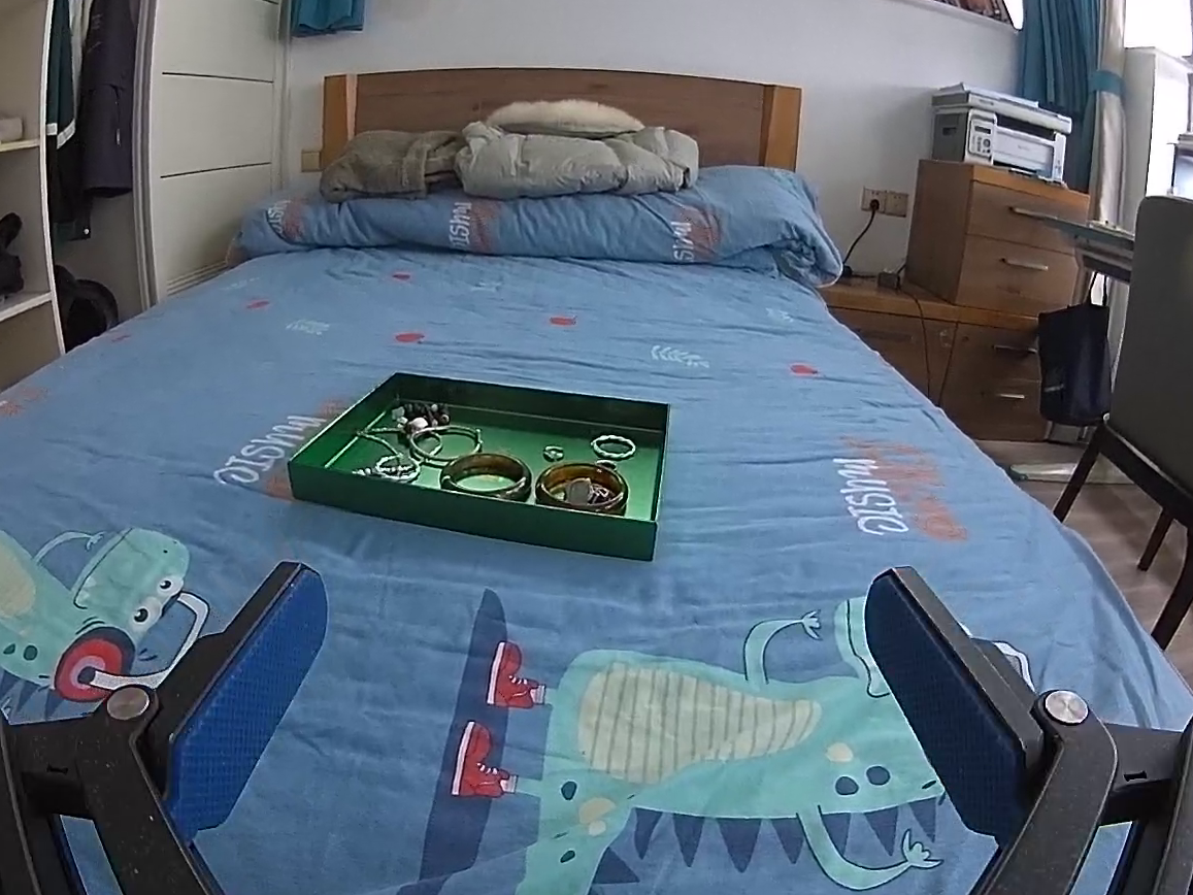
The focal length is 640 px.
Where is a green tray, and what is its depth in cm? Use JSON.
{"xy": [516, 419], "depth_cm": 64.9}
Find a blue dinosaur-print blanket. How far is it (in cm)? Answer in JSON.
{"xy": [543, 783], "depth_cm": 27.2}
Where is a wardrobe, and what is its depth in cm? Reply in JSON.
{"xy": [223, 42], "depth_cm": 152.5}
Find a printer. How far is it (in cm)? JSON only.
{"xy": [973, 126], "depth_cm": 156.1}
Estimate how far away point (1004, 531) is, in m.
0.48
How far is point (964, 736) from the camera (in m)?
0.07
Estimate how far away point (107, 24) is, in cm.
107.3
